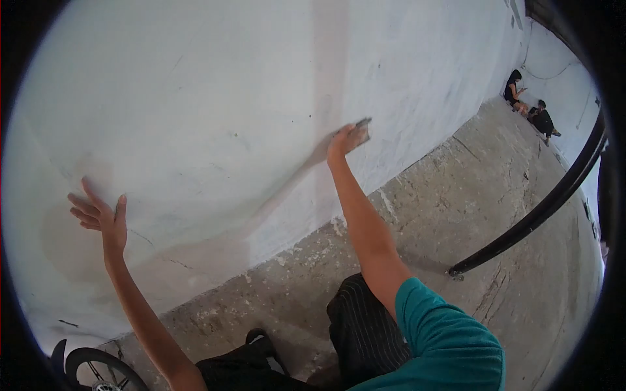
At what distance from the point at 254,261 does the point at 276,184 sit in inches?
16.25

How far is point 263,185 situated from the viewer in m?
0.47

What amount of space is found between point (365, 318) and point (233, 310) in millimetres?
623

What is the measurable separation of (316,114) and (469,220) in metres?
1.07

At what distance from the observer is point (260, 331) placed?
64.0 centimetres

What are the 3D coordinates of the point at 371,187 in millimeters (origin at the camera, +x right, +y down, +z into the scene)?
(299, -43, 915)

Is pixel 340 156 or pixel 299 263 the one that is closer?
pixel 340 156

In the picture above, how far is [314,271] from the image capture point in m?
0.79

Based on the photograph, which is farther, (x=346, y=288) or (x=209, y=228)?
(x=209, y=228)

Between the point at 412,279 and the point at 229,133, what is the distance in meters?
0.38

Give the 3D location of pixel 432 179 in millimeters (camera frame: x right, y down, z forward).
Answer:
(746, -104, 1032)

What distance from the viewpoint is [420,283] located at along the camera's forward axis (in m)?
0.24

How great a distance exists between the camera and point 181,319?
0.63 meters

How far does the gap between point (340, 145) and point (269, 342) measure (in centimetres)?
75.2

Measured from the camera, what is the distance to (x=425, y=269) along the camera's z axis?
0.75 meters

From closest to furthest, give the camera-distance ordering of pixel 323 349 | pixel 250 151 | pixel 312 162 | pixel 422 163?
pixel 250 151 < pixel 312 162 < pixel 323 349 < pixel 422 163

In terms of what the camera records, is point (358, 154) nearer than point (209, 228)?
No

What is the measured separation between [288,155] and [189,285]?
23.05 inches

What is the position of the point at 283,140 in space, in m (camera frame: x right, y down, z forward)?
(-0.052, -0.117, 0.404)

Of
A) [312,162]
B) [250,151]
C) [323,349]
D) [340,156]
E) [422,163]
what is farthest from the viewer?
[422,163]

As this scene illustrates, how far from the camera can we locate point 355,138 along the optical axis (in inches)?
20.77

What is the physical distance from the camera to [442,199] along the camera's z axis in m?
0.96

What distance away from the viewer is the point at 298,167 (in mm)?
498
